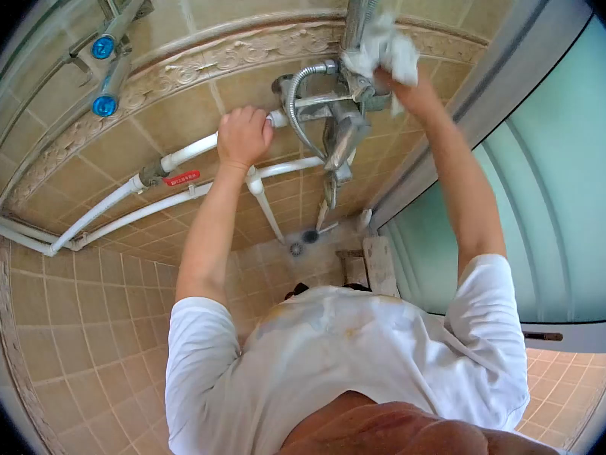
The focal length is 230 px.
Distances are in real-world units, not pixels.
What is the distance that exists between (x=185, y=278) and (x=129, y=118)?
0.938 feet

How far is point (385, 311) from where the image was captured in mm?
280

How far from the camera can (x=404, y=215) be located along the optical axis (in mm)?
994

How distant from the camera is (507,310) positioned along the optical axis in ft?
0.571

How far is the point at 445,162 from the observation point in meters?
0.272

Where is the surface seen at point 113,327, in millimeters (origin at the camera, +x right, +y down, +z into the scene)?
(-771, 402, 635)

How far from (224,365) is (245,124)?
36.1 cm

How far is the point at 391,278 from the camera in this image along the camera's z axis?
976 mm

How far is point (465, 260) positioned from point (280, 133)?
0.471 m

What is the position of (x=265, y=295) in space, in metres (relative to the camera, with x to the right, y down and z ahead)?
(-0.224, 0.408, 1.340)

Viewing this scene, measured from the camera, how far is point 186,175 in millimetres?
379

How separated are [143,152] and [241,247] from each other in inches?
39.27

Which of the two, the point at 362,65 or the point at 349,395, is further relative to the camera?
the point at 362,65

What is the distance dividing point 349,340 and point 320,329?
0.137ft

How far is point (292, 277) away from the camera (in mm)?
1380

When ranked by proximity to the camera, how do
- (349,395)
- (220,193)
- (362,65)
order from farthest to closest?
1. (220,193)
2. (362,65)
3. (349,395)

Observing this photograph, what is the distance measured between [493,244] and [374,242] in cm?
76.5

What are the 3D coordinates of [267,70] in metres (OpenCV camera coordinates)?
(-0.060, -0.254, 0.312)

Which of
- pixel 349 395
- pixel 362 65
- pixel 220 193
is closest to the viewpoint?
pixel 349 395

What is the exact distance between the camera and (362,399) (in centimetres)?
15.5

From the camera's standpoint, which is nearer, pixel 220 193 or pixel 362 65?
pixel 362 65

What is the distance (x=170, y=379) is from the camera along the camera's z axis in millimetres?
192
